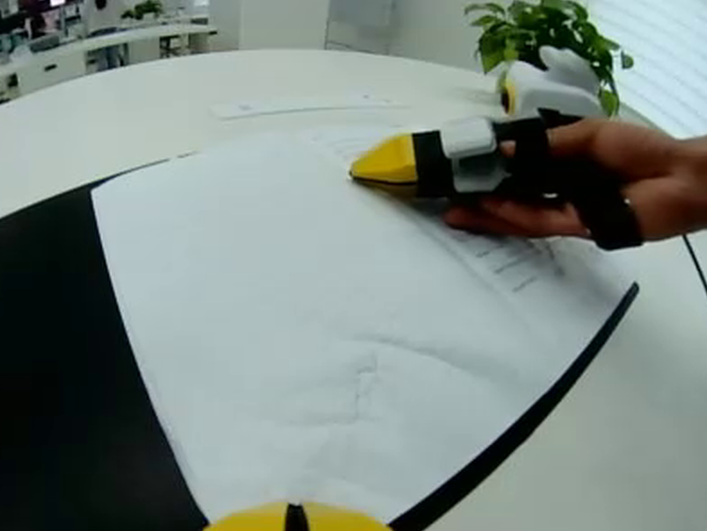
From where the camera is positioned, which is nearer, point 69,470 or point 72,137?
point 69,470

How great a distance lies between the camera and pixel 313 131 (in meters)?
0.360

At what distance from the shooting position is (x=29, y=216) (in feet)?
0.697

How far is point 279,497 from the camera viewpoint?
0.109 metres

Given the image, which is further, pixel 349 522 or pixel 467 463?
pixel 467 463

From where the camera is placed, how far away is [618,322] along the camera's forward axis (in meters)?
0.237

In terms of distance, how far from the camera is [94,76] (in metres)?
0.652

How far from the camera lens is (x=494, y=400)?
15.4 cm

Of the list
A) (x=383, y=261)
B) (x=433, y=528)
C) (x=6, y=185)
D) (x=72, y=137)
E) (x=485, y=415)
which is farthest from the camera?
(x=72, y=137)

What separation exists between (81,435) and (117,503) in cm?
3.4

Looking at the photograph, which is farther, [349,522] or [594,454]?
[594,454]

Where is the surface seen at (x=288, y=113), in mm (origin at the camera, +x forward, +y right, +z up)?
(428, -72, 186)

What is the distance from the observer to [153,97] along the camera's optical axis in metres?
0.465

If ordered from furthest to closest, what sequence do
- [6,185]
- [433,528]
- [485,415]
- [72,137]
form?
[72,137] > [6,185] > [485,415] > [433,528]

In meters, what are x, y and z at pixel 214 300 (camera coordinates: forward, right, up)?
(0.174, -0.067, -0.016)

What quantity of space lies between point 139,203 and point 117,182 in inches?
1.97

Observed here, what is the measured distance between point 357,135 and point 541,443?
12.31 inches

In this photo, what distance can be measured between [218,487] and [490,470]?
4.33 inches

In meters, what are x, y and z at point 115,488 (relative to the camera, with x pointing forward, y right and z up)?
(0.097, -0.084, -0.078)

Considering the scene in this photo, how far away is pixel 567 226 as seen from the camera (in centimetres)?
20.6

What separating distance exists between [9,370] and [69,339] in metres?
0.037

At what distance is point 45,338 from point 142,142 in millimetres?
255

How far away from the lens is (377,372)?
157 mm
